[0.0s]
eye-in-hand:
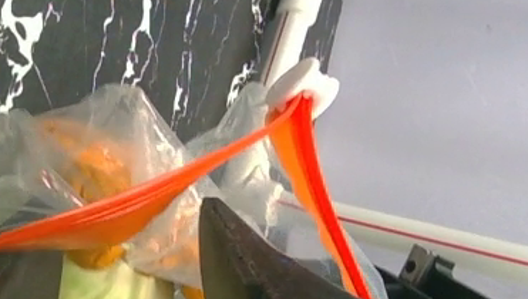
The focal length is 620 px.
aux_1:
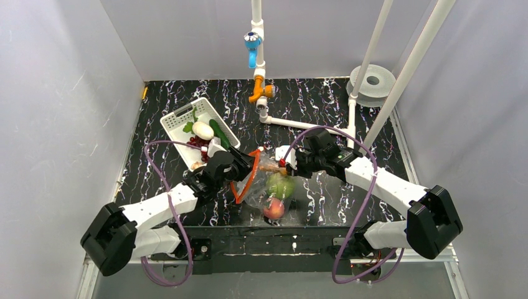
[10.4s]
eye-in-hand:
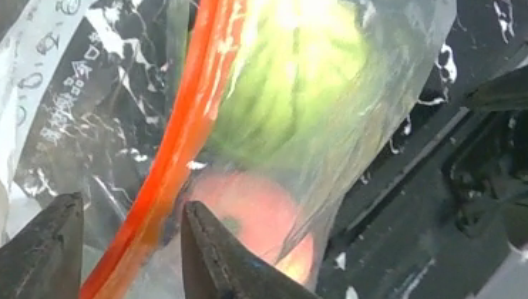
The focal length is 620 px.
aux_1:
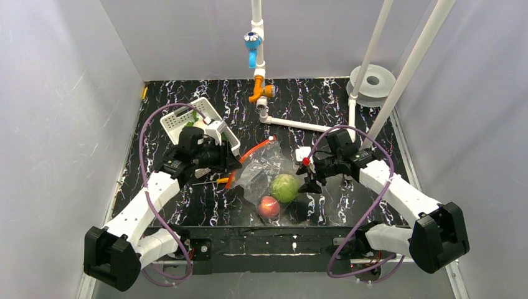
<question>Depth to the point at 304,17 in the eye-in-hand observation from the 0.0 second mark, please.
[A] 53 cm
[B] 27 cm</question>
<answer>A</answer>
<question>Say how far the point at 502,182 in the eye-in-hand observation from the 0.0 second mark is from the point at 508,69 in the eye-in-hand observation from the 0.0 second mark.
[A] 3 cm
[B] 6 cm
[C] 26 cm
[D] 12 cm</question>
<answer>D</answer>
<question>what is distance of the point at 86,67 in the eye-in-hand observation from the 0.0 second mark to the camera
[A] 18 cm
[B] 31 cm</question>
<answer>B</answer>
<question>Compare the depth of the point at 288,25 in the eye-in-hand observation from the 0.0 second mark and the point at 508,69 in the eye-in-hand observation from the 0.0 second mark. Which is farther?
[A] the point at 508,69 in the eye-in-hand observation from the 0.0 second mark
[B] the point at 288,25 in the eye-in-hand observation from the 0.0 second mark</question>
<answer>A</answer>
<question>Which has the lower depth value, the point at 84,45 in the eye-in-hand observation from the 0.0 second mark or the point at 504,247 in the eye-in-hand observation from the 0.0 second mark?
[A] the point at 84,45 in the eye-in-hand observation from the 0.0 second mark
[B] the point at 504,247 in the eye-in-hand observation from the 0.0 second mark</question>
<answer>A</answer>
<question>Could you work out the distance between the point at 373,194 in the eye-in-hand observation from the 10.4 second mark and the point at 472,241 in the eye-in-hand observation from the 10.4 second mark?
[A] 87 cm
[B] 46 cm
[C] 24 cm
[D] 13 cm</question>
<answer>D</answer>
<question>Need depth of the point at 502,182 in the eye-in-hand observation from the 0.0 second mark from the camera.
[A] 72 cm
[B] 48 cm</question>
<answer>A</answer>
